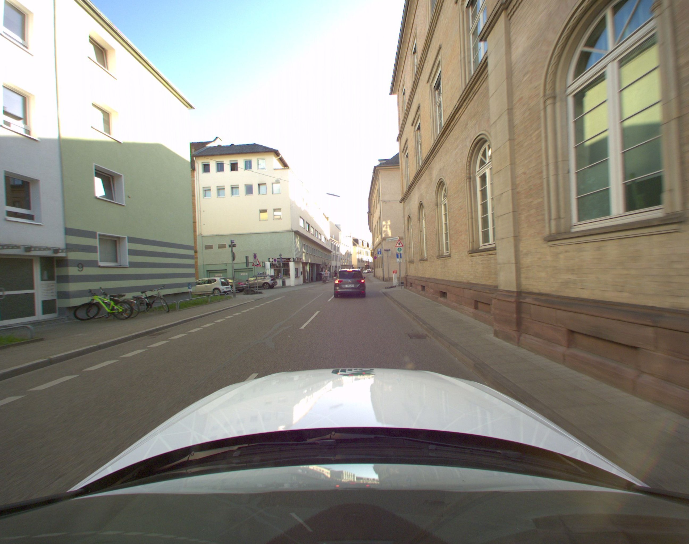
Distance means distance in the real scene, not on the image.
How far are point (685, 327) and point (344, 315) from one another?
7389mm

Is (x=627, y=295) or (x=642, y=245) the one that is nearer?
(x=642, y=245)

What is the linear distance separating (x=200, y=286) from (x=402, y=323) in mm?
18767

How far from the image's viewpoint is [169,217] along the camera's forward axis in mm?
14282

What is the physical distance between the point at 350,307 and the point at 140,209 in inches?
437

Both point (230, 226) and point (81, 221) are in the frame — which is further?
point (230, 226)

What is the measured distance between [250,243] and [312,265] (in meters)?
15.0

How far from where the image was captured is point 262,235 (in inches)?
1180

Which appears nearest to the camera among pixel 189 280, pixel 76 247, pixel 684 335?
pixel 684 335

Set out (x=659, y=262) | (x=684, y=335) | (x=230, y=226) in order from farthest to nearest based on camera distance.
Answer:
(x=230, y=226) → (x=659, y=262) → (x=684, y=335)

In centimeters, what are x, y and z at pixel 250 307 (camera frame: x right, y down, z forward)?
(-475, 177, 1238)

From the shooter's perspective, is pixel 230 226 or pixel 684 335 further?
pixel 230 226

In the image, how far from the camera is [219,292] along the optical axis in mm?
18157

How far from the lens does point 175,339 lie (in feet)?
22.2

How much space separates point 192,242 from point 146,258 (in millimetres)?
3737

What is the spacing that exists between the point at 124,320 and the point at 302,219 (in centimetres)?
2807

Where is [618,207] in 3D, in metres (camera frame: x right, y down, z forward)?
(3.27, -0.76, 3.13)

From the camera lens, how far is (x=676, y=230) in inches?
94.3

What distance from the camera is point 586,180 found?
3635 millimetres

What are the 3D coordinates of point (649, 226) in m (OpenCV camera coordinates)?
(3.00, -0.43, 2.57)

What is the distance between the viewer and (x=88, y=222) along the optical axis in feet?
32.6

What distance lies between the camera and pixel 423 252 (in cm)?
1322

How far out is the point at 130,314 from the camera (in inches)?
381
